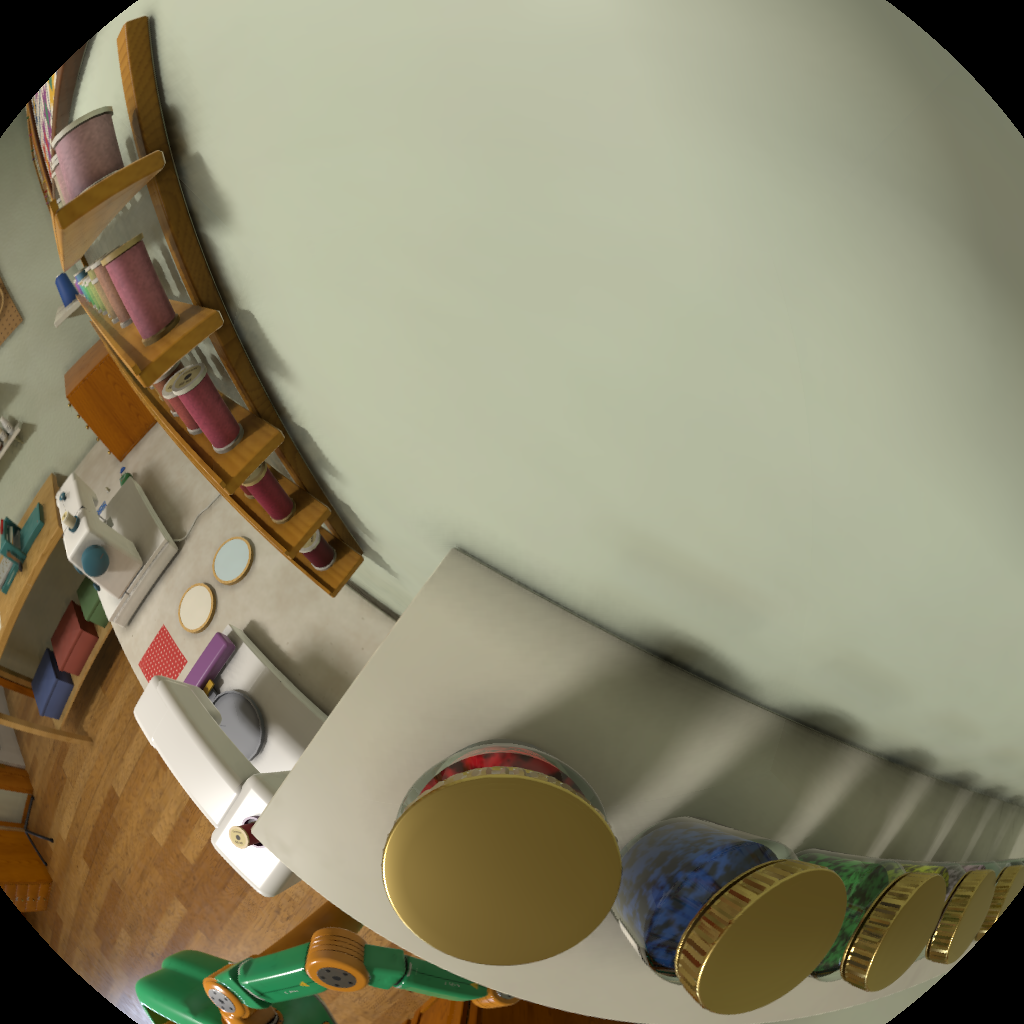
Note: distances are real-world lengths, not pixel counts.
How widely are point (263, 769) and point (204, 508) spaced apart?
741mm

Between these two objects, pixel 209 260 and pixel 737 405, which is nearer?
pixel 737 405

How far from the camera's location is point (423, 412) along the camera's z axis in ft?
0.443

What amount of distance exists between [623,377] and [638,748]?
17.7 centimetres

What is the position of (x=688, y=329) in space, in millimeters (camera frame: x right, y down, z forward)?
(34, -35, 63)

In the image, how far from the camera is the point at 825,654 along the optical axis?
10.8cm

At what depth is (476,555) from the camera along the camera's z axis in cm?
21.8

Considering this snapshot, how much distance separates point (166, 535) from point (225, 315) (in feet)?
3.287

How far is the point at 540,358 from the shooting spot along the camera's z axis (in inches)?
3.51

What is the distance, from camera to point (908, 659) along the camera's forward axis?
0.079 m

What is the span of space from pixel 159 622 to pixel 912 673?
1.249 meters

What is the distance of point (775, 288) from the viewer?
4.7 centimetres

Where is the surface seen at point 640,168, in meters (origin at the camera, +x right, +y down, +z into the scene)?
(0.021, -0.057, 0.043)

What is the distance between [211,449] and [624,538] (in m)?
0.253

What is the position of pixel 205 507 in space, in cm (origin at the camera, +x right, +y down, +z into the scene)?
(-88.3, -1.3, 85.4)

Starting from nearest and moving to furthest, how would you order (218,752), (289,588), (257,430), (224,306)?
(224,306)
(257,430)
(218,752)
(289,588)

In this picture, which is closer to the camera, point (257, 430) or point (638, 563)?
point (638, 563)

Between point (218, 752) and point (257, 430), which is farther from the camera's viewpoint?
point (218, 752)

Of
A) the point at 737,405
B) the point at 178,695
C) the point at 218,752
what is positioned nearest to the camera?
the point at 737,405

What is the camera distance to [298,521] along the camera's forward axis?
273 mm

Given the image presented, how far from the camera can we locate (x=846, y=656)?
3.96 inches

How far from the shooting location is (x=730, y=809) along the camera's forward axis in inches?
5.47

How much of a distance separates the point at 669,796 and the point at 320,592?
78.4 centimetres
